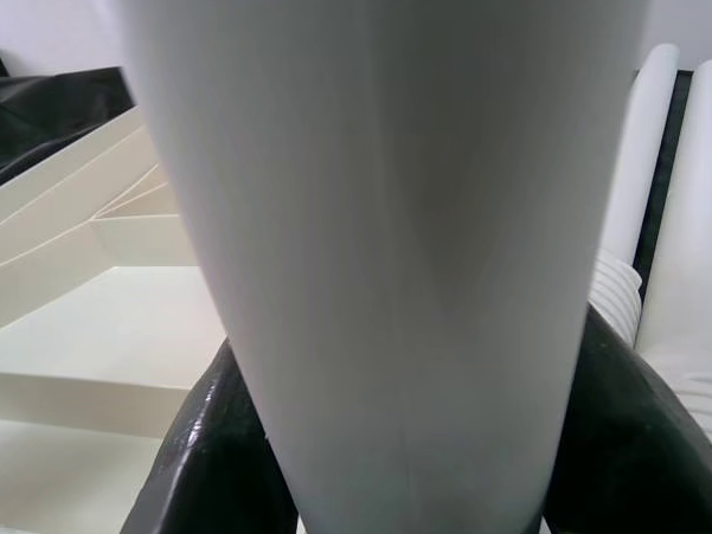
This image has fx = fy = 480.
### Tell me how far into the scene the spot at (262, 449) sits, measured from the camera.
Looks like 0.061 metres.

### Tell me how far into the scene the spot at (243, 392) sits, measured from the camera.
Looks like 0.063 metres.

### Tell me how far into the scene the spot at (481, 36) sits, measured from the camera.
Looks like 0.042 metres.

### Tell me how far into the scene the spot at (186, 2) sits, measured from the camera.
Looks like 0.042 metres.

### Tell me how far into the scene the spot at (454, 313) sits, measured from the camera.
Looks like 0.057 metres.

